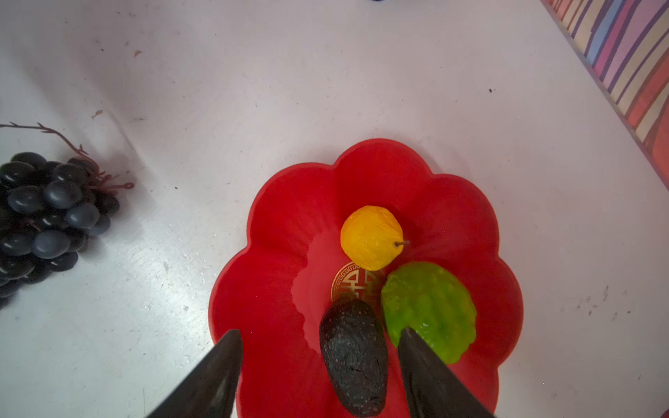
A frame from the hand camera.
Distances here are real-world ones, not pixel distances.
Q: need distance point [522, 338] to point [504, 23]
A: about 0.338 m
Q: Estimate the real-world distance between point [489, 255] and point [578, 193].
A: about 0.180 m
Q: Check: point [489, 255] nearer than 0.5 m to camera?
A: yep
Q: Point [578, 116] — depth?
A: about 0.282 m
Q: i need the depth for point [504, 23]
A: about 0.275 m
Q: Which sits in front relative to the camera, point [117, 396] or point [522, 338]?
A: point [117, 396]
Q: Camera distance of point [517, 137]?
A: about 0.269 m
